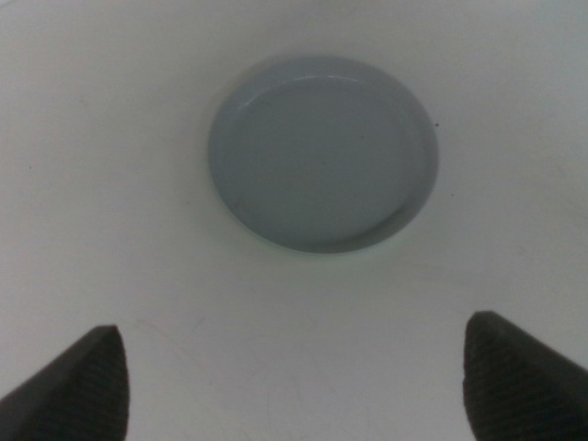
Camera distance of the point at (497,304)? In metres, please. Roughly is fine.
0.42 metres
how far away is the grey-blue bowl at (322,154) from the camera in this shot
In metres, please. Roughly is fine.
0.48 metres
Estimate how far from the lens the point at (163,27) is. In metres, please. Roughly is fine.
0.55 metres
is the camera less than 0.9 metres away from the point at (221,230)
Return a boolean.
true
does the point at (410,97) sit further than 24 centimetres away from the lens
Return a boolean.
true
